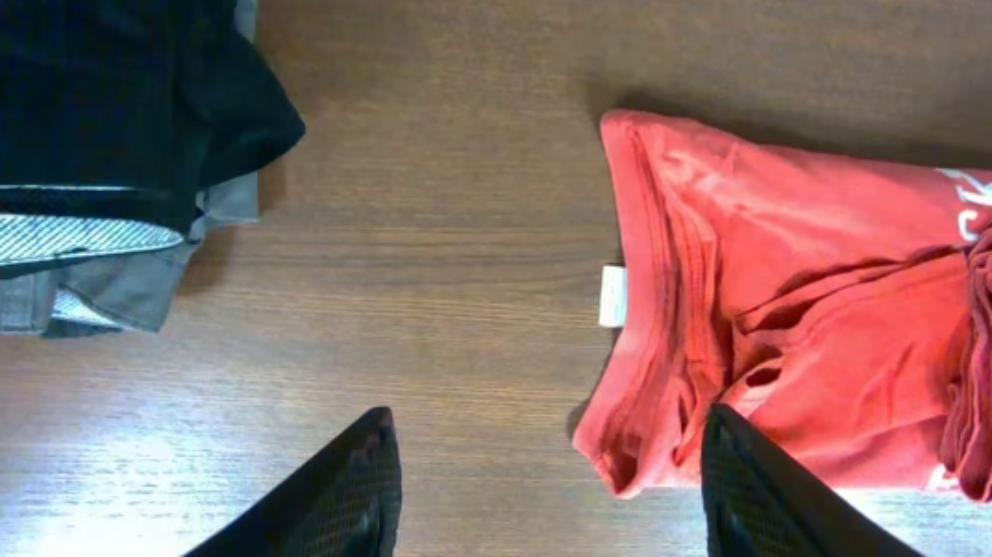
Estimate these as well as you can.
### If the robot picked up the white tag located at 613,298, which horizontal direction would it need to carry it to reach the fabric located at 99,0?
left

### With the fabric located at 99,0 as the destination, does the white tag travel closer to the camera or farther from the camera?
closer

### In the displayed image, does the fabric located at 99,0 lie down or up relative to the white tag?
up

